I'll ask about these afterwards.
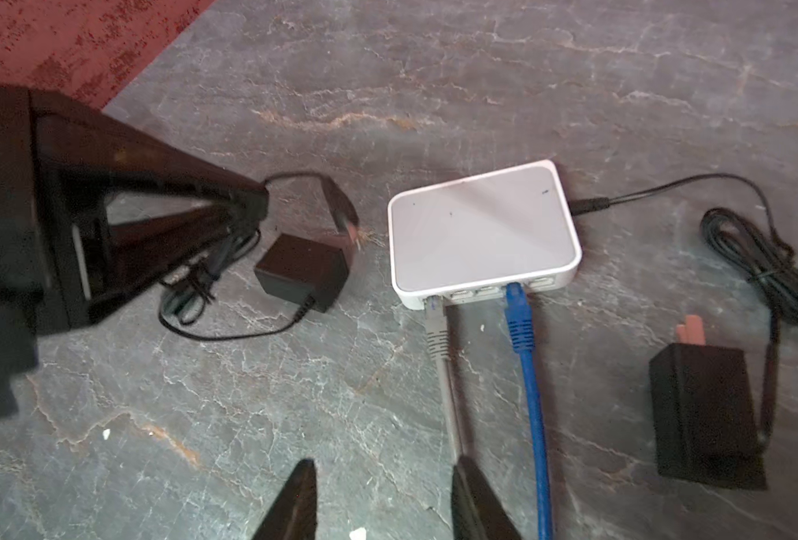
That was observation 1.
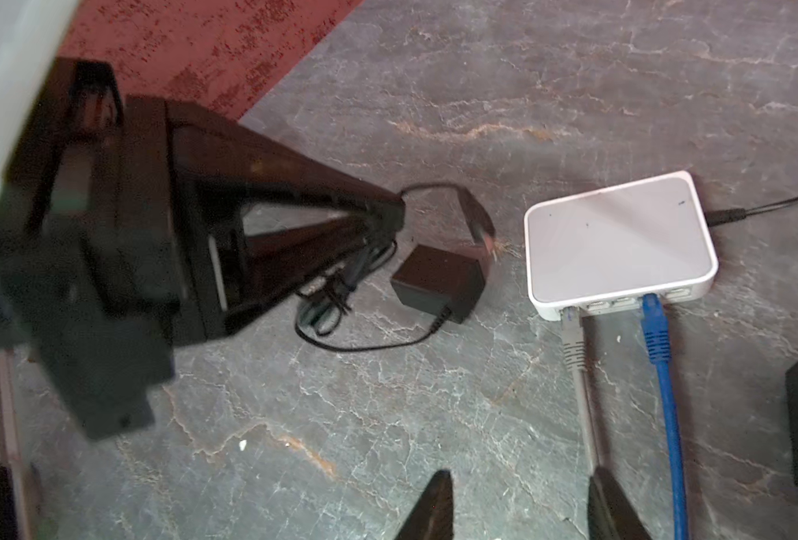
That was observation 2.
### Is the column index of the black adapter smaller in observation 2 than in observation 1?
no

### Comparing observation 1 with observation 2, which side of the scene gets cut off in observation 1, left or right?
left

